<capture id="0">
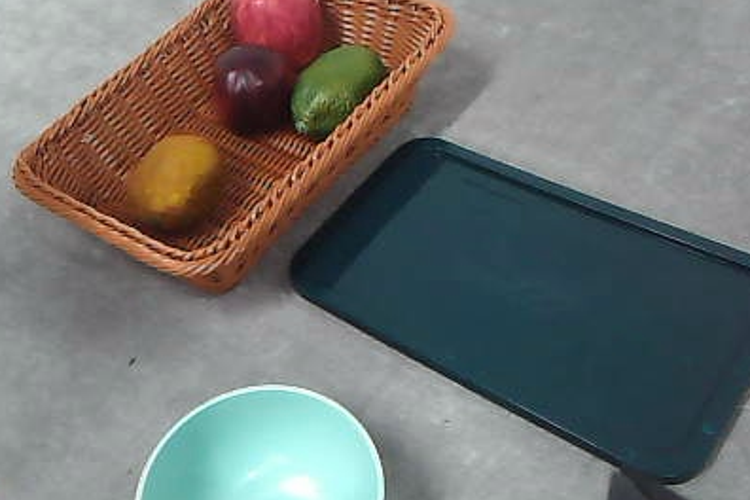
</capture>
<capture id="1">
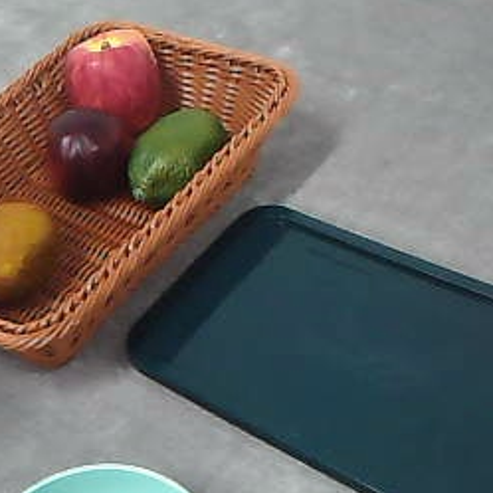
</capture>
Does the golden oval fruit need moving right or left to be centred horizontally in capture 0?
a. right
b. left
a

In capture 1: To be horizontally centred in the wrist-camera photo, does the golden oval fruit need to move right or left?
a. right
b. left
a

